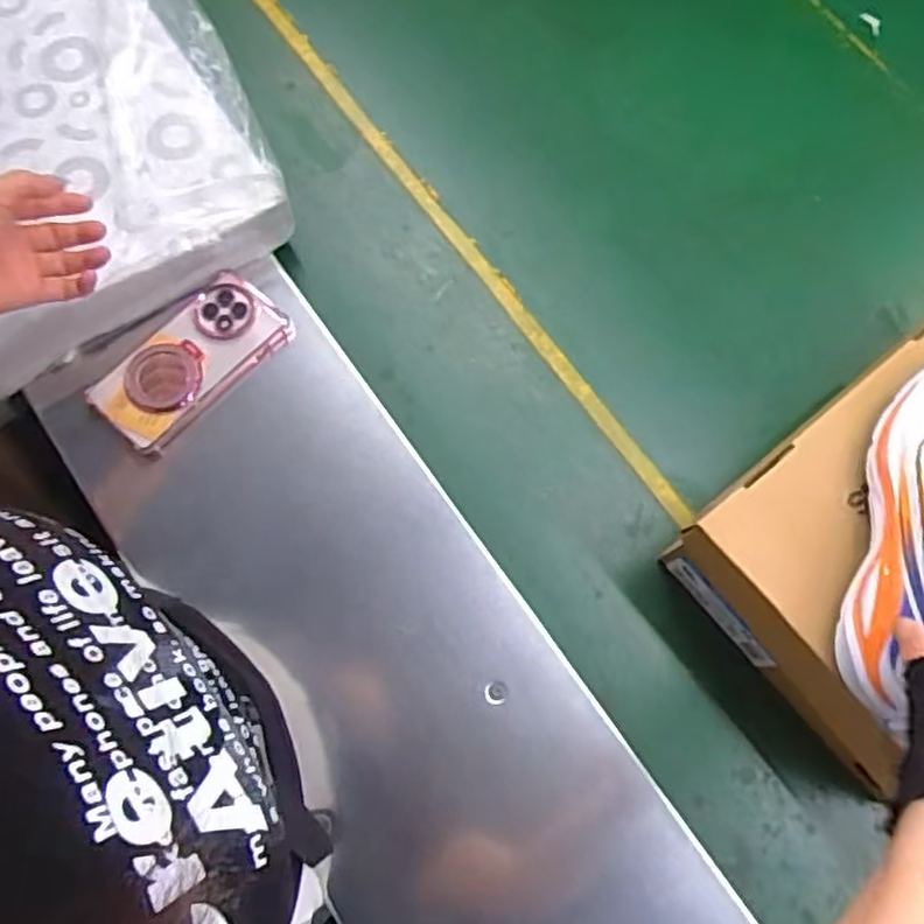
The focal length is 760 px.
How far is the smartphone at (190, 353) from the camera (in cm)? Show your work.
Opposite edges: (112, 427), (267, 295)
Actual span across the view ≈ 16.8 cm
Span in the image = √((267 − 112)² + (427 − 295)²) = 204 px
Depth = focal length × actual span / span in the image = 760 × 16.8 / 204 = 62.6 cm
